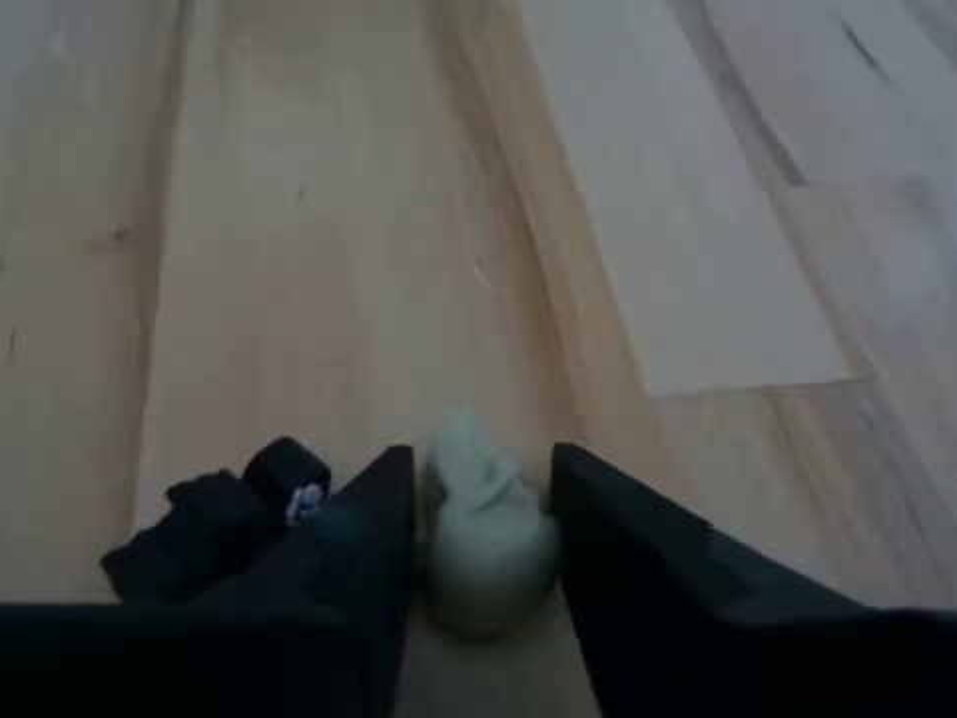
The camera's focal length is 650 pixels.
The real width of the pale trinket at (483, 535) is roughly 0.8in.
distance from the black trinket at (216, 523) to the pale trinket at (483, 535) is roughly 1.5in
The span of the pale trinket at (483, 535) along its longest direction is 1.2in.
